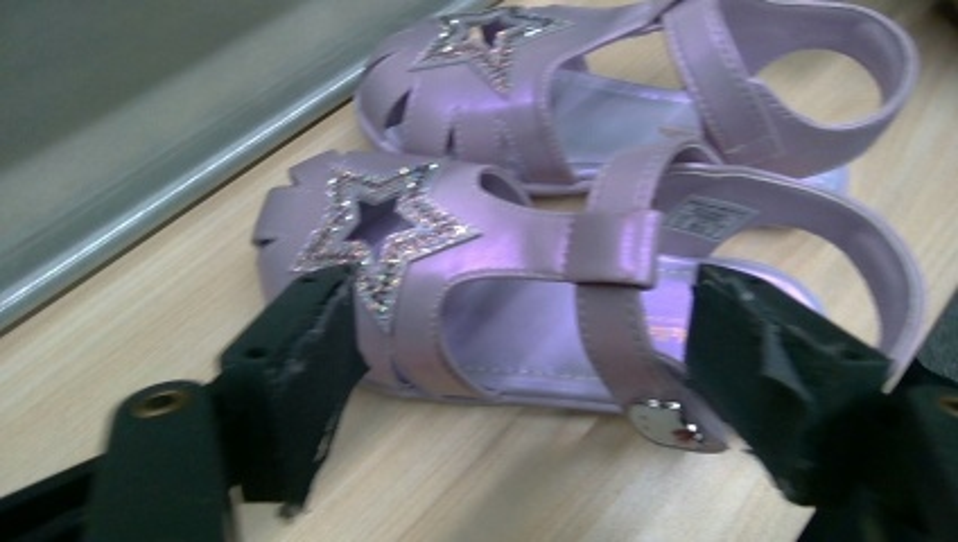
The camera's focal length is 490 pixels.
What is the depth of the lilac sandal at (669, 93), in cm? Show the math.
True size ≈ 16.7 cm
Edge pixels: (358, 109), (913, 82)
Size in the image = √((913 − 358)² + (109 − 82)²) = 556 px
Depth = focal length × true size ÷ size in the image = 490 × 16.7 ÷ 556 = 14.7 cm
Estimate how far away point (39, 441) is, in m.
0.15
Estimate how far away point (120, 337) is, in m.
0.16
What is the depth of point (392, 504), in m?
0.14
